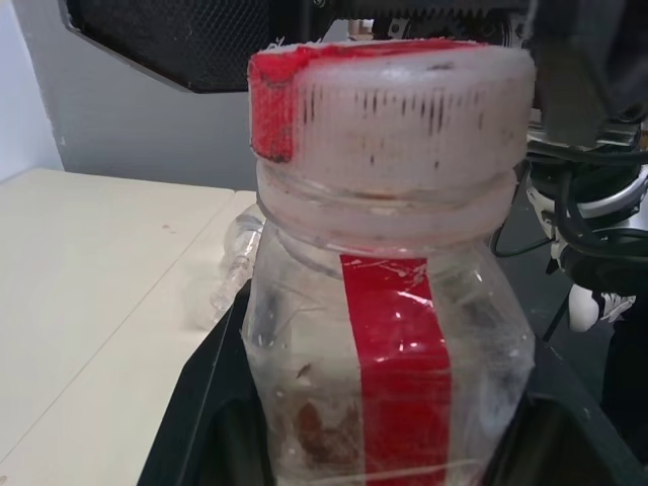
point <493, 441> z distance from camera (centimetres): 6.2
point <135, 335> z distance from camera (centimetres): 37.7
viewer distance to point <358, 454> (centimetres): 6.1
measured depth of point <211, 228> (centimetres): 56.0
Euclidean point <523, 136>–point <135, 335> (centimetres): 39.5
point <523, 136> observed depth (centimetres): 6.2
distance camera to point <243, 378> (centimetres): 6.2
